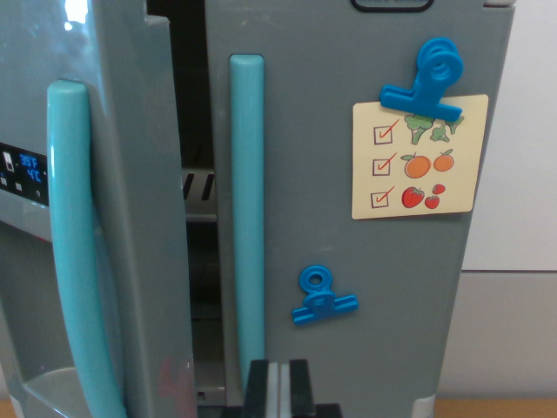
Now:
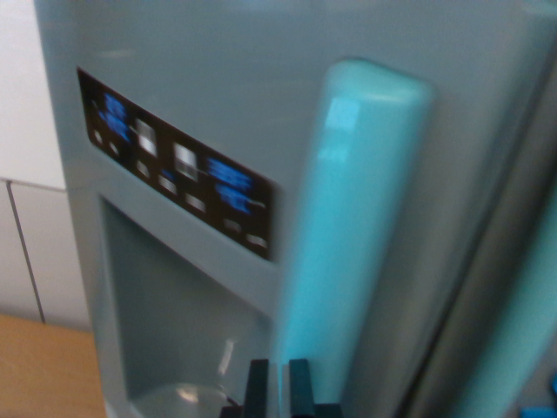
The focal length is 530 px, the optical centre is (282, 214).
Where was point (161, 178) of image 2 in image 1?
[0, 177]
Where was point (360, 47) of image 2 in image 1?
[61, 72]
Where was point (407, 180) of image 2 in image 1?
[91, 126]
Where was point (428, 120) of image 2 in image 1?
[90, 96]
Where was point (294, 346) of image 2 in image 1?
[61, 224]
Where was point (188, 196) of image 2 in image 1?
[16, 184]
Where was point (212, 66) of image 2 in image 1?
[9, 100]
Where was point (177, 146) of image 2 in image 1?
[4, 154]
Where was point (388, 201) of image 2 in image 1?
[84, 136]
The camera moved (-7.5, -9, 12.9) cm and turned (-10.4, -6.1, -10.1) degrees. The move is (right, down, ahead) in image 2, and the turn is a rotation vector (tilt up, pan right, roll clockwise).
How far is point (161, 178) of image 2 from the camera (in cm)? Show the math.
Match in image 1: (0, 177)
Lens distortion: small
With the camera's turn undone = (0, 177) rotated by (10.4, 6.1, 10.1) degrees = (79, 38)
Disparity in y = 38 − 178 = -140 px
Pixels from centre = 38 − 214 = -176 px
Depth = (focal length × move down − pixels from centre × move ahead) ÷ disparity = (530 × (-9) − (-176) × 12.9) ÷ (-140) = (-4770 − (-2270.4)) ÷ (-140) = -2499.6 ÷ (-140) = 17.9 cm
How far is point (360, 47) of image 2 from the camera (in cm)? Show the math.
Match in image 1: (61, 72)
Lens distortion: small
With the camera's turn undone = (61, 72) rotated by (10.4, 6.1, 10.1) degrees = (148, -64)
Disparity in x = 148 − 360 = -212 px
Pixels from centre = 148 − 282 = -134 px
Depth = (focal length × move right − pixels from centre × move ahead) ÷ disparity = (530 × (-7.5) − (-134) × 12.9) ÷ (-212) = (-3975 − (-1728.6)) ÷ (-212) = -2246.4 ÷ (-212) = 10.6 cm
